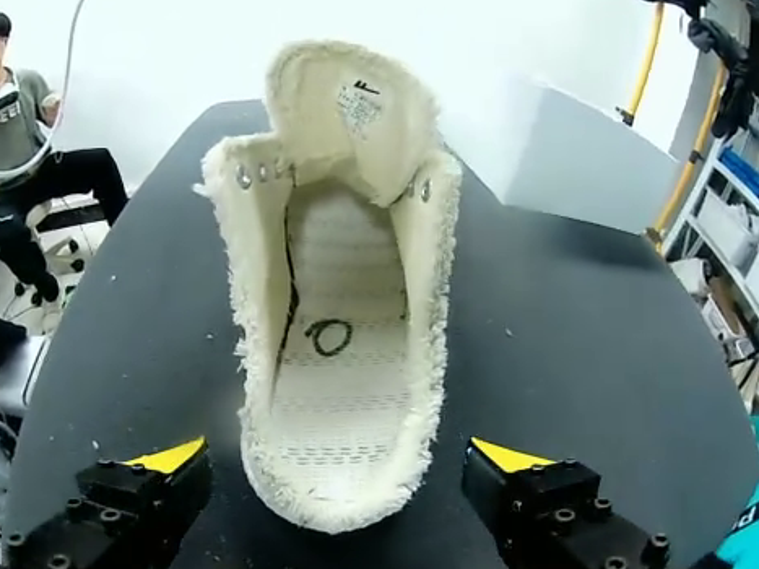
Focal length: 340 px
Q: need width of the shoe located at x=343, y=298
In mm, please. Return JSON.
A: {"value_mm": 78}
